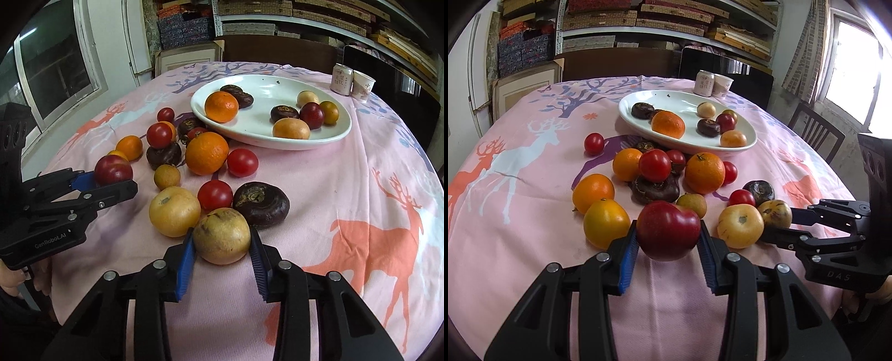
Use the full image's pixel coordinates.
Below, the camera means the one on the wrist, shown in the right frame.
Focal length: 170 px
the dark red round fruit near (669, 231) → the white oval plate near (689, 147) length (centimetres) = 13.1
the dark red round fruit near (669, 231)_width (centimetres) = 3.9
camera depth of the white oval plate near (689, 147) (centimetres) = 20.1
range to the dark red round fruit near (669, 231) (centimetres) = 9.2
